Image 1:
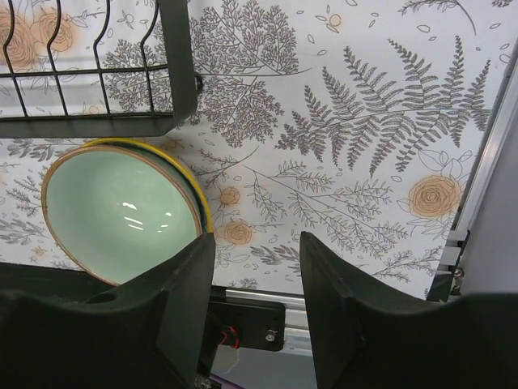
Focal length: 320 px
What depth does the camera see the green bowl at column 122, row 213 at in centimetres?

~26.2 centimeters

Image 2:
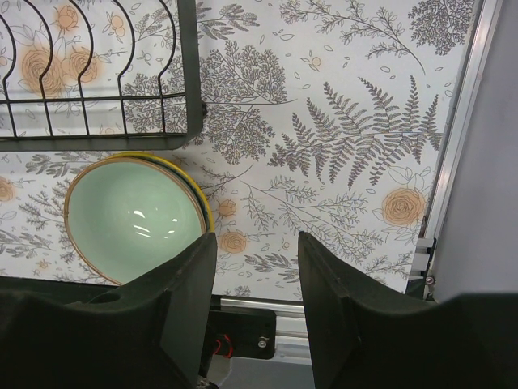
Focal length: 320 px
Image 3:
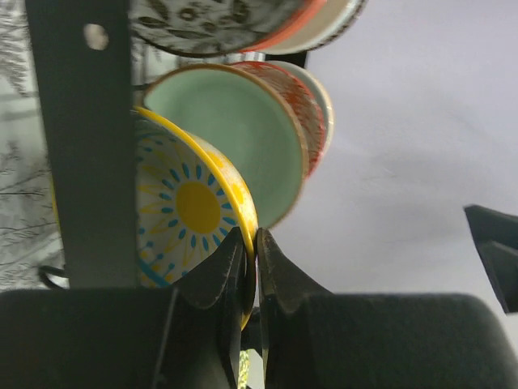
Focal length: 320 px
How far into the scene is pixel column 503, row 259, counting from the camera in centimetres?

~30.2 centimeters

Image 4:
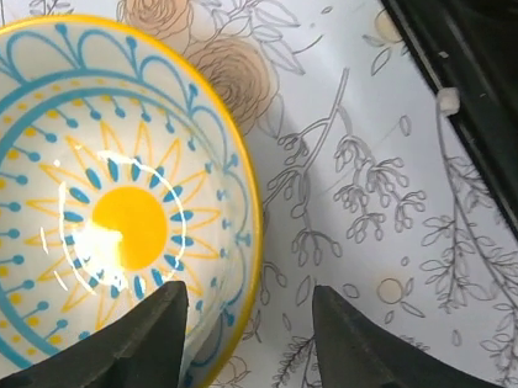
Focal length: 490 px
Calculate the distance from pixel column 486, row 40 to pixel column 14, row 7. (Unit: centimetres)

~18.1 centimeters

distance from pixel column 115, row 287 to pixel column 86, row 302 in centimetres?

~1.3 centimeters

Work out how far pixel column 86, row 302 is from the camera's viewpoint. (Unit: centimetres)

~17.8 centimeters

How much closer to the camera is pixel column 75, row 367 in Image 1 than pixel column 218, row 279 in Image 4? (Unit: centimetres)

11.4 centimeters

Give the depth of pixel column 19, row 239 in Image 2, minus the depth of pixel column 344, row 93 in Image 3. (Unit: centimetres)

-21.7 centimeters

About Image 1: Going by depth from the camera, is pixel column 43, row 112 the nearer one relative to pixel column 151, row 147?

nope

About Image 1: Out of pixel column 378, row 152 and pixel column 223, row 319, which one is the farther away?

pixel column 223, row 319

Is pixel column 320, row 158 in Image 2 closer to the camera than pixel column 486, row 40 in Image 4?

nope

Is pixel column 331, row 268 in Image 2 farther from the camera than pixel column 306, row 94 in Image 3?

nope

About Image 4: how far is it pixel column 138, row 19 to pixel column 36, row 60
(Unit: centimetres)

~5.5 centimeters

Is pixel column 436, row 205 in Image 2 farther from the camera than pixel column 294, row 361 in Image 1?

nope

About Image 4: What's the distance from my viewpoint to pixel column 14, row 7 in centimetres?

~20.1 centimeters

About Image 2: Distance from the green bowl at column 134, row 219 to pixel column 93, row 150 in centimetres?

~7.6 centimeters

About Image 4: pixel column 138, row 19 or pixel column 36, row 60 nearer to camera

pixel column 36, row 60

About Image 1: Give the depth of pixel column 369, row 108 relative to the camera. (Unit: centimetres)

~23.8 centimeters

